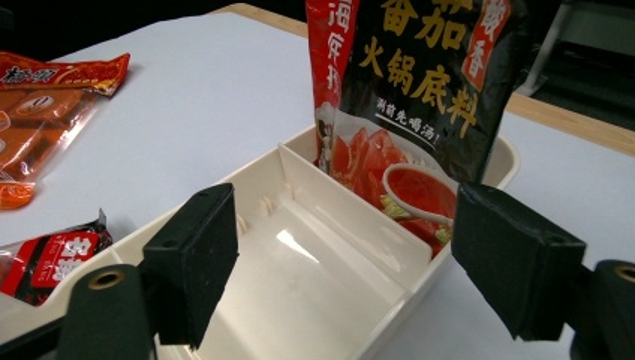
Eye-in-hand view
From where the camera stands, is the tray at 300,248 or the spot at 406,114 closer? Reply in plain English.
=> Between the tray at 300,248 and the spot at 406,114, the one more in the foreground is the spot at 406,114.
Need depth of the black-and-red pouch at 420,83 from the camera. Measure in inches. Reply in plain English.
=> The camera is separated from the black-and-red pouch at 420,83 by 5.6 in.
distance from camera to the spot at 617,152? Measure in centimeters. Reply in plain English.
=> The range from the camera to the spot at 617,152 is 29.8 cm.
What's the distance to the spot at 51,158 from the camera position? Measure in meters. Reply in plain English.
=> The spot at 51,158 is at a depth of 0.328 m.
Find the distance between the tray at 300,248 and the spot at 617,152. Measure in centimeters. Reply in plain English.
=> A straight line from the tray at 300,248 to the spot at 617,152 would be 30.5 cm long.
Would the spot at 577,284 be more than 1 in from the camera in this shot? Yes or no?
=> Yes
